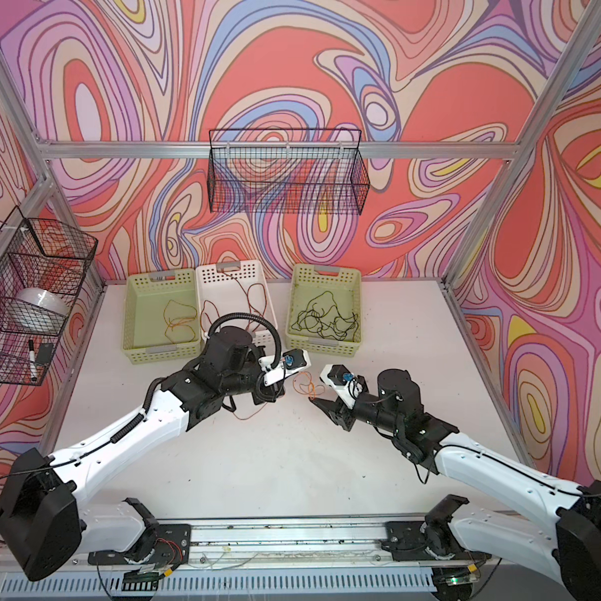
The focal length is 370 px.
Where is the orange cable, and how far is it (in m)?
(181, 325), 1.097 m
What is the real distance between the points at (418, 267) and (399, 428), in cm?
79.5
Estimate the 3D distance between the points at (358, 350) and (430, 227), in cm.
47.1
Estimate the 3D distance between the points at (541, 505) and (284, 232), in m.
0.901
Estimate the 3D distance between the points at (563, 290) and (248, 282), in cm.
81.2
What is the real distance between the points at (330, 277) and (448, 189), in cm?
41.6
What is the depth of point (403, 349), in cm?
107.2
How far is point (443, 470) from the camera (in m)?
0.583
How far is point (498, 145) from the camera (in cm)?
94.1
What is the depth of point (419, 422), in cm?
65.0
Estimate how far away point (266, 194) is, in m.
1.054
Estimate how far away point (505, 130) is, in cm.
92.2
